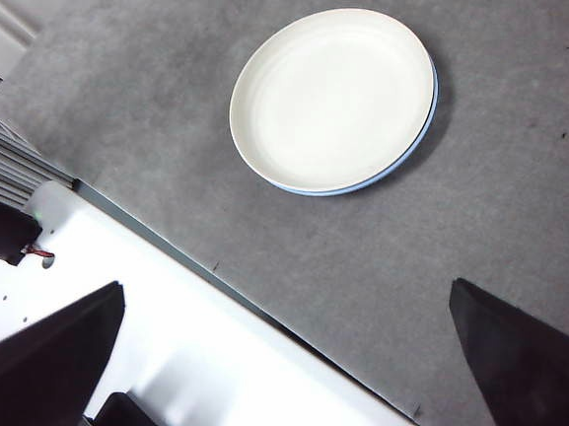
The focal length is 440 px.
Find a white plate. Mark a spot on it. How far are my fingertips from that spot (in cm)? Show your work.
Where the fingertips would meet: at (290, 294), depth: about 12.3 cm
White plate: at (334, 98), depth: about 45.5 cm
Forward = object depth - fingertip depth = 45.5 - 12.3 = 33.2 cm
Right of the fingertips: about 4.8 cm
Down from the fingertips: about -12.2 cm
Distance = sqrt(forward^2 + right^2 + down^2) = sqrt(33.2^2 + 4.8^2 + (-12.2)^2) = 35.7 cm
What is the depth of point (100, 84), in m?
0.627
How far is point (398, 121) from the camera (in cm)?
41.6
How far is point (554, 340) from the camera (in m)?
0.087
